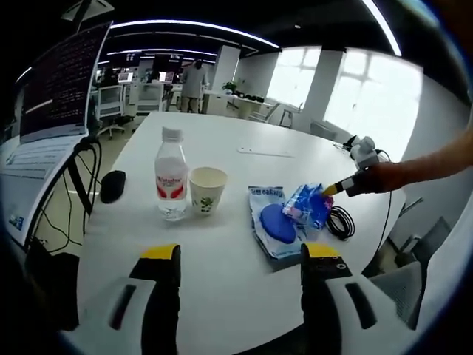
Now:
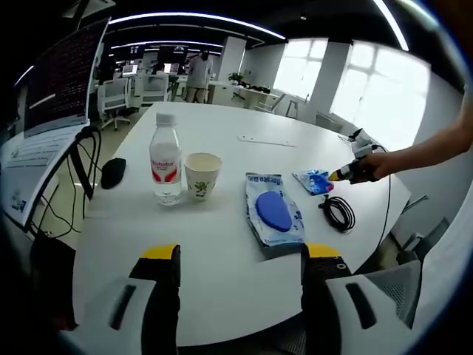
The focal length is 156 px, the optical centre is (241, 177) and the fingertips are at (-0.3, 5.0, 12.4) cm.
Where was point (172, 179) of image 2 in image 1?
[178, 195]
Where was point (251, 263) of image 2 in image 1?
[257, 276]
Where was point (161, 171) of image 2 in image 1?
[167, 188]
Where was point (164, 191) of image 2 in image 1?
[168, 207]
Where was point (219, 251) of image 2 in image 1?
[227, 266]
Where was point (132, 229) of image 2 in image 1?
[135, 244]
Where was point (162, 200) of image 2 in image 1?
[166, 215]
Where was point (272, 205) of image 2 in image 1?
[276, 218]
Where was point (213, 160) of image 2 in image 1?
[219, 176]
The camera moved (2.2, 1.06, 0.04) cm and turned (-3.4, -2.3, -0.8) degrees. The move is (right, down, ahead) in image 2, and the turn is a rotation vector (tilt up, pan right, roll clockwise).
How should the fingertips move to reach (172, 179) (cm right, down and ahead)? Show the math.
In image 1: (178, 195)
Lens distortion: too large to triangulate
Depth by eye ≈ 24.3 cm
Right of the camera ≈ -11.5 cm
Down from the camera ≈ 0.3 cm
From the fingertips = (right, down, depth) − fingertips = (-11.5, 0.3, 24.3) − (-0.3, 5.0, 12.4) = (-11.2, -4.7, 11.9) cm
Between the fingers? no
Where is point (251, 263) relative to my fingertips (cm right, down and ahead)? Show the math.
In image 1: (257, 276)
Lens distortion: too large to triangulate
Depth by eye ≈ 23.2 cm
Right of the camera ≈ 1.6 cm
Down from the camera ≈ 14.4 cm
From the fingertips = (right, down, depth) − fingertips = (1.6, 14.4, 23.2) − (-0.3, 5.0, 12.4) = (1.9, 9.4, 10.8) cm
Between the fingers? no
